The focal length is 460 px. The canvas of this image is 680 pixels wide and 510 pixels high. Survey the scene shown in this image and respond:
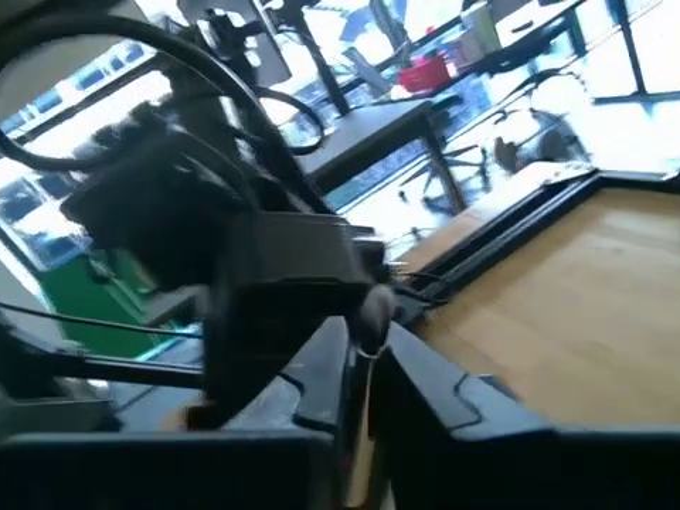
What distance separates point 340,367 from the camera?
7.9cm

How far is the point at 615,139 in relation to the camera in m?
2.463

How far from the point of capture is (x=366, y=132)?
1070mm

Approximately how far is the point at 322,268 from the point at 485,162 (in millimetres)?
2199

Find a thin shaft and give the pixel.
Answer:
(357, 381)

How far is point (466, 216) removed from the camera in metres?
0.750

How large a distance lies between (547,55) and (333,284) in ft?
11.698

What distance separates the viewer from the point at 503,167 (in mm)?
2025

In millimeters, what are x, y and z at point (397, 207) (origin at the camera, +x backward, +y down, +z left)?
(-3097, -315, -377)

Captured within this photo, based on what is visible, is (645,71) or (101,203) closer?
(101,203)

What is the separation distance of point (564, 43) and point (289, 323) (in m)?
3.597

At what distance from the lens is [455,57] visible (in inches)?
90.47

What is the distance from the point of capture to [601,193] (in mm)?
639

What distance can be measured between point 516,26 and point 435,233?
1.963 metres

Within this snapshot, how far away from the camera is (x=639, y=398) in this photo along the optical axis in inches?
14.49

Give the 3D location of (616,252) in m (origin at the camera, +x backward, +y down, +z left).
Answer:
(-0.523, -0.002, -0.307)

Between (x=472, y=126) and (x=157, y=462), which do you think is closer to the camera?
(x=157, y=462)
